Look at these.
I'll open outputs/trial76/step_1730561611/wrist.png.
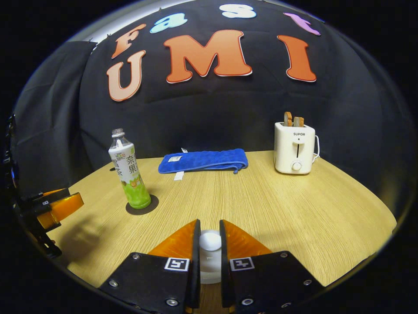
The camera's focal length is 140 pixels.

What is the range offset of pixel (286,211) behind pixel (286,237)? ~7.1cm
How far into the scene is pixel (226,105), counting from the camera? ~59.2cm
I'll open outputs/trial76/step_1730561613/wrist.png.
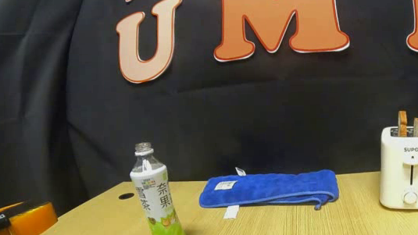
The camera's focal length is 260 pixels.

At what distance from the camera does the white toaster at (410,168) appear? ~35.3cm
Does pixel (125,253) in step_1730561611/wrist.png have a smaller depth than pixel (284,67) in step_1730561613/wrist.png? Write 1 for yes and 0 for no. 1
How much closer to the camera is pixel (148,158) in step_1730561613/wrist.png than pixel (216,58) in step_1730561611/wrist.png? 12.0cm
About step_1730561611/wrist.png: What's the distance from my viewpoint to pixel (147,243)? ~19.0cm
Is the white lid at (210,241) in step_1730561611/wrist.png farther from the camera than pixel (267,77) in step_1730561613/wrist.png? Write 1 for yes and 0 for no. 0
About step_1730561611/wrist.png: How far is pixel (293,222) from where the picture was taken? ~20.9cm
